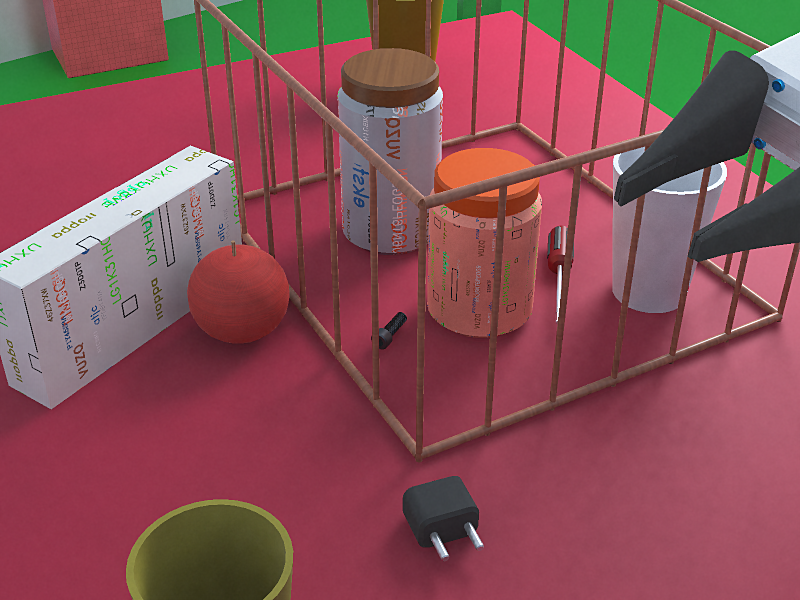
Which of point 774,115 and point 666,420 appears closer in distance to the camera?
point 774,115

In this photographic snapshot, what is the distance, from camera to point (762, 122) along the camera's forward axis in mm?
417

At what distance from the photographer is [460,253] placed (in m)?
0.669

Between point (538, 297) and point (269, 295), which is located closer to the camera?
point (269, 295)

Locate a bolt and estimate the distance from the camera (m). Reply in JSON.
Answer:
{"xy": [390, 330], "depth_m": 0.702}

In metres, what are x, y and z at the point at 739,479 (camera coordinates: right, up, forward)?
(0.189, -0.100, 0.607)

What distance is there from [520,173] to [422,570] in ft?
0.677

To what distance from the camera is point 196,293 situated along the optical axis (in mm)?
676

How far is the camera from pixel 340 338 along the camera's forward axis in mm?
683

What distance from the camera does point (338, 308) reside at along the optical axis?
66.8 cm

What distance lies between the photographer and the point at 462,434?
24.67 inches

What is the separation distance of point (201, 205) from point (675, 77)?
8.632ft

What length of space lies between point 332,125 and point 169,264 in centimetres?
17.4

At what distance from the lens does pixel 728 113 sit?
15.76 inches

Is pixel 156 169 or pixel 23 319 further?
pixel 156 169

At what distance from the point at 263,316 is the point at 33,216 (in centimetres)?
25.9

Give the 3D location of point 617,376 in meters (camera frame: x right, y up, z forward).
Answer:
(0.133, -0.047, 0.669)

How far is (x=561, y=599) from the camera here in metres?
0.541
